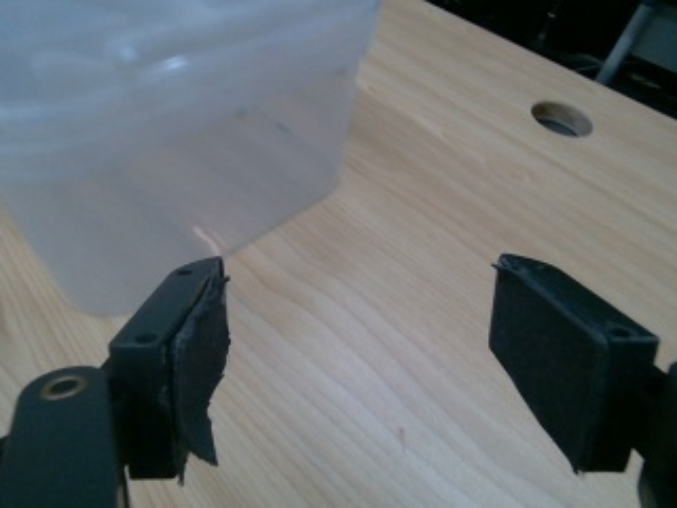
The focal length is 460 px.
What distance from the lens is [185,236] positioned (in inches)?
8.34

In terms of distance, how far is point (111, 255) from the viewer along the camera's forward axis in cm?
18.9

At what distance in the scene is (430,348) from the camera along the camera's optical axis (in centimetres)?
22.4

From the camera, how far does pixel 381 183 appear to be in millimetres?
298

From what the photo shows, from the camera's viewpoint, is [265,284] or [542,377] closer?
[542,377]

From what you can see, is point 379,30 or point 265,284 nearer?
point 265,284

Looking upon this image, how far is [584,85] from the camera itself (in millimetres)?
416

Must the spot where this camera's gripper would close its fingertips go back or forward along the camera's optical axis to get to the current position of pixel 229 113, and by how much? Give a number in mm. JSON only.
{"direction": "forward", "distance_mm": 72}

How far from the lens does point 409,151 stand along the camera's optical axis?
324 millimetres

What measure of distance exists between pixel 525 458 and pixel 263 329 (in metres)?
0.128

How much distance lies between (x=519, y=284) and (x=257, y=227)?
7.11 inches

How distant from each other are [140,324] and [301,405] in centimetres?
13.9

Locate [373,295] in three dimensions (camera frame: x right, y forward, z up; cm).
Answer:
(1.8, 24.0, -2.1)

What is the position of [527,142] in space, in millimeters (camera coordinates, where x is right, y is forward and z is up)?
(141, 348, 83)

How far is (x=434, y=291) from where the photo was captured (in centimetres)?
24.7

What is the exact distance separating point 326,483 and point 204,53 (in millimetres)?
168

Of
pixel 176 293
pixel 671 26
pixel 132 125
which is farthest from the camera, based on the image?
pixel 671 26

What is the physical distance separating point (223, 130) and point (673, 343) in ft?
0.816

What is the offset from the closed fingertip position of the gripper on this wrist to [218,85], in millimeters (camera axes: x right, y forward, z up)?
(-50, 59, 70)

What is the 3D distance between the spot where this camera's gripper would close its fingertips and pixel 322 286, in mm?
128

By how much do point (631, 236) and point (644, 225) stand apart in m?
0.016

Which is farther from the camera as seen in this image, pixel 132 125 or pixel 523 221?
pixel 523 221

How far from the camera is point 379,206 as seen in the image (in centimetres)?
28.4

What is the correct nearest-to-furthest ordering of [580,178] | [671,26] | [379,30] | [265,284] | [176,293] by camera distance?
1. [176,293]
2. [265,284]
3. [580,178]
4. [379,30]
5. [671,26]

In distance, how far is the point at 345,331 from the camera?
224mm

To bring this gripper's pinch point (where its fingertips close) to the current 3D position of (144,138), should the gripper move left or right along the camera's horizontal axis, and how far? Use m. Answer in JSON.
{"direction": "left", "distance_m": 0.074}

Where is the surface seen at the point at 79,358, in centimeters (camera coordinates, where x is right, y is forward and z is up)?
(-11.5, 19.9, -4.6)
